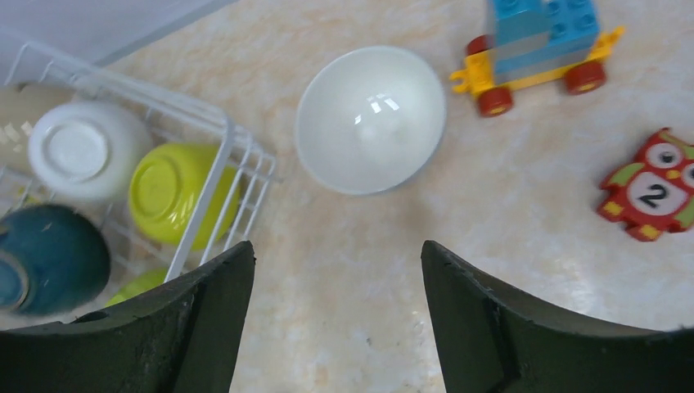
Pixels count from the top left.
Prompt: Compared with the red owl tile, is the upright white bowl seen at [370, 119] further right or left in the photo?
a: right
b: left
Response: b: left

Prompt: is the claw on the left of the block-built toy vehicle?
a: Yes
b: No
Response: a: Yes

Prompt: Direction in the image for moving the block-built toy vehicle to the upright white bowl seen at [370, 119]? Choose up or down.
a: up
b: down
Response: b: down

